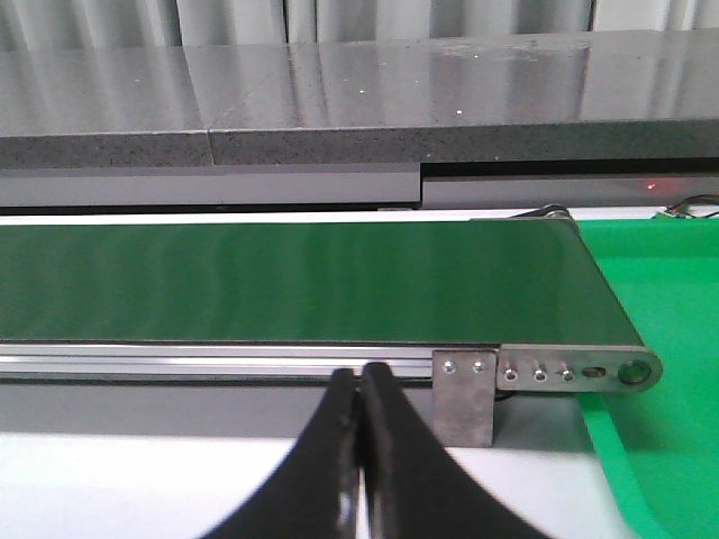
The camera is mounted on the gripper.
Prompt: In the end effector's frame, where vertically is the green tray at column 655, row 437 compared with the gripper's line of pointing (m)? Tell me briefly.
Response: A correction of 0.136m down.

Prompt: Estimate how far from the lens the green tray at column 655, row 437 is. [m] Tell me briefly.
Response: 0.316m or so.

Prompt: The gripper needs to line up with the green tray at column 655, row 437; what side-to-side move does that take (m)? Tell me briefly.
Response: 0.165m to the right, more or less.

